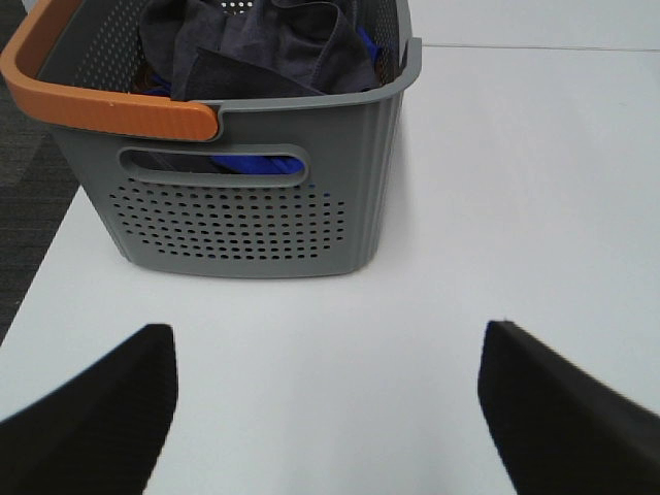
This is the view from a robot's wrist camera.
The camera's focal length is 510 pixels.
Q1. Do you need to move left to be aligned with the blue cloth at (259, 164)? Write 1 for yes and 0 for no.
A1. 1

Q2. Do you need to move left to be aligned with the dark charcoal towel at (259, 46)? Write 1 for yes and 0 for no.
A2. 1

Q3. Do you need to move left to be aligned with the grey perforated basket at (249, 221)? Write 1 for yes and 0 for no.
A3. 1

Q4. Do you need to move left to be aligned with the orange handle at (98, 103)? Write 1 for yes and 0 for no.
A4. 1

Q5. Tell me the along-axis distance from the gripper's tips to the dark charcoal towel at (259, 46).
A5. 42.5cm

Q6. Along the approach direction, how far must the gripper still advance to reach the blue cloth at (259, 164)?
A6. 32.7cm

